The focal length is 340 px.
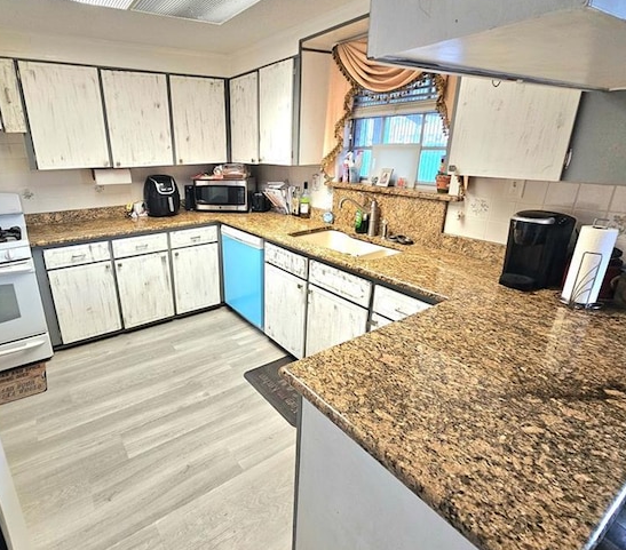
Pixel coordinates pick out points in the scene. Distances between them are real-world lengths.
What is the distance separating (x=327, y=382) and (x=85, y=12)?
2.64 metres

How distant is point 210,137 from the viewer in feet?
10.5

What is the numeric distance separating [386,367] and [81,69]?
3.05 metres

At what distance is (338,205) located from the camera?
280 centimetres

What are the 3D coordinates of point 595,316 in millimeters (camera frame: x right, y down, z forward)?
(1117, 159, 1399)

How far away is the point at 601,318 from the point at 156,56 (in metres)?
3.57

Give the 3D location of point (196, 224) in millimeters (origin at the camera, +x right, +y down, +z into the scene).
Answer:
(-1020, -445, 2963)

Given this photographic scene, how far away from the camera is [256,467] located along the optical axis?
1.82 metres

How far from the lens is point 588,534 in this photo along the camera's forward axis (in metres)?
0.60

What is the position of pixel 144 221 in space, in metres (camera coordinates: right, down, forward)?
(-1.47, -0.47, 2.95)

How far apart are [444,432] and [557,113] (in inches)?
48.7

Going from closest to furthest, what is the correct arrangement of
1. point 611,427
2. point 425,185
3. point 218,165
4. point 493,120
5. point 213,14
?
point 611,427, point 493,120, point 213,14, point 425,185, point 218,165

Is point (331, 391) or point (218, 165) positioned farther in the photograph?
point (218, 165)

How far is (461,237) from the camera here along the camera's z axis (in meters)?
2.07

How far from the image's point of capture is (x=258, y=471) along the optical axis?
1798mm

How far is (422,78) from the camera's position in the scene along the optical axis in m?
2.08

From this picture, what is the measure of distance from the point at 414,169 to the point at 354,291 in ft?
3.33

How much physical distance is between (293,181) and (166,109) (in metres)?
1.27

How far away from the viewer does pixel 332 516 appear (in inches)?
40.2

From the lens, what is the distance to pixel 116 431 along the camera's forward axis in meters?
2.00

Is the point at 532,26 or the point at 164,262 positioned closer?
the point at 532,26

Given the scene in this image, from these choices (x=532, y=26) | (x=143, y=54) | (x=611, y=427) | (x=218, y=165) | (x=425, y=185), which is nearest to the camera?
(x=532, y=26)

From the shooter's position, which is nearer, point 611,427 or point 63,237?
point 611,427
